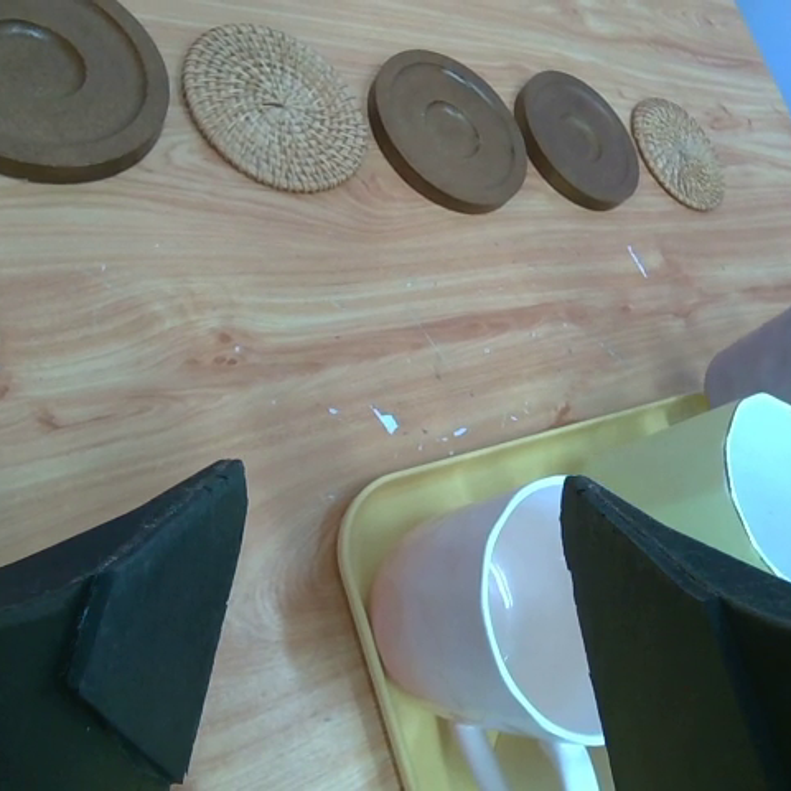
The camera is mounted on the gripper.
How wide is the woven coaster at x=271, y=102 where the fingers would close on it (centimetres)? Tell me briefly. Roughly 9.9 cm.
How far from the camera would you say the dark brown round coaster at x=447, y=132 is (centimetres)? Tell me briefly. Close to 39.0 cm.
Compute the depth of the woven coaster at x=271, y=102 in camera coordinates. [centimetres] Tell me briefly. 33.0 cm or so.
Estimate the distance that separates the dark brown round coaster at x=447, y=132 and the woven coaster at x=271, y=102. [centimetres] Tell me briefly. approx 11.3 cm
